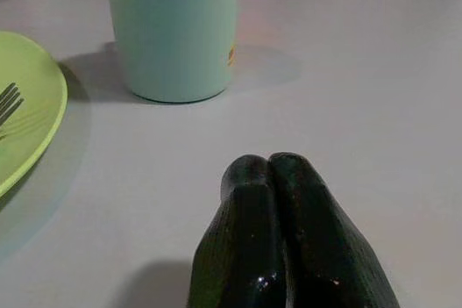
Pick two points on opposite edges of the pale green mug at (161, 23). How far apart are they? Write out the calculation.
Physical size: about 7.5 cm
Edge pixels: (112, 21), (235, 26)
Size in the image = sqrt((235 - 112)^2 + (26 - 21)^2) = 123 px
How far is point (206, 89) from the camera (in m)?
0.233
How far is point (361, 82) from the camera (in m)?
0.266
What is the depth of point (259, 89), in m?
0.246
